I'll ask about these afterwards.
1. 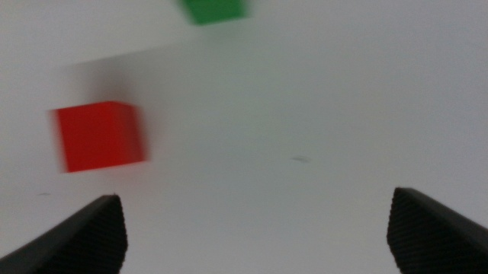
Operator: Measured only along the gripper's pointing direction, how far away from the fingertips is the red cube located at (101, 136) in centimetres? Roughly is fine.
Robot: About 14 centimeters along the axis.
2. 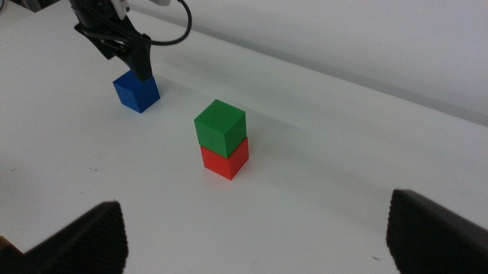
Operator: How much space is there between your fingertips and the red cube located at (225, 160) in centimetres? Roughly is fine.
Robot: Distance is 36 centimeters.
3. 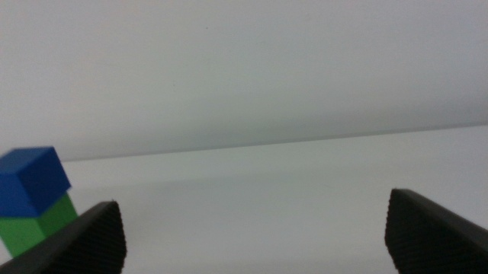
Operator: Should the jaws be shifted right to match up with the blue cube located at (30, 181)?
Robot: Nope
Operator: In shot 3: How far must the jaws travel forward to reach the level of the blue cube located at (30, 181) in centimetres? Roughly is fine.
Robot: About 18 centimeters, forward only.
